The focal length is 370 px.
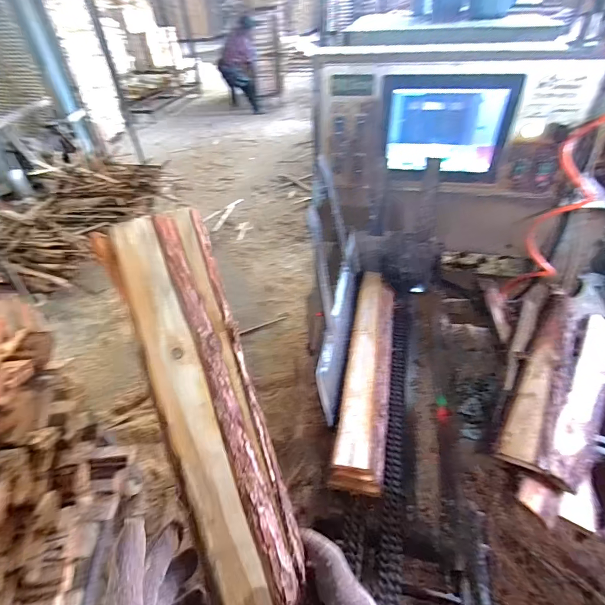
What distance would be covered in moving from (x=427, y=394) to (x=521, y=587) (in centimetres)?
94.2

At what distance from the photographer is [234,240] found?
9.039 ft

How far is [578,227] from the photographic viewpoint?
0.889 metres

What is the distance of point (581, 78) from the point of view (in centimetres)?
70.8

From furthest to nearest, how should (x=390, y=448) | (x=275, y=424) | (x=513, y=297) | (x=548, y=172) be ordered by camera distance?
(x=275, y=424), (x=513, y=297), (x=548, y=172), (x=390, y=448)

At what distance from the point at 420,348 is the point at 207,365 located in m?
0.638

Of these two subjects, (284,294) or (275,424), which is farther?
(284,294)

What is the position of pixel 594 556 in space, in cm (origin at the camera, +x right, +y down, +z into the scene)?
(97.4, 84.8, 123.1)

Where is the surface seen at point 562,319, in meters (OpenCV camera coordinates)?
(0.553, 0.037, 0.783)

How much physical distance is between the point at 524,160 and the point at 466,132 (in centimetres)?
14.3

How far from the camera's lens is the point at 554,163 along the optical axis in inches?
31.45

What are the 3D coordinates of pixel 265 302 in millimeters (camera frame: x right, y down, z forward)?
(-245, -2, 2447)

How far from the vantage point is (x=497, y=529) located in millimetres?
1287

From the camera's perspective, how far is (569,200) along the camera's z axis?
0.859m

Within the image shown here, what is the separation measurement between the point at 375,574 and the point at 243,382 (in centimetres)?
41.1

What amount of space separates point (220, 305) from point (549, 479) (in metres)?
0.543

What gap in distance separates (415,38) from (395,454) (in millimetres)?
1406

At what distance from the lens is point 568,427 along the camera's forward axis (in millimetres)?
600

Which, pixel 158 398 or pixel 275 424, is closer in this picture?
pixel 158 398

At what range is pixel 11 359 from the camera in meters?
0.819

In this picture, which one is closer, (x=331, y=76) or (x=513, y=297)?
(x=331, y=76)

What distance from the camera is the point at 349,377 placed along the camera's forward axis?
2.377 ft

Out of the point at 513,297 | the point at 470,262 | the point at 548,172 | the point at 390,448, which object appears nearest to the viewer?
the point at 390,448
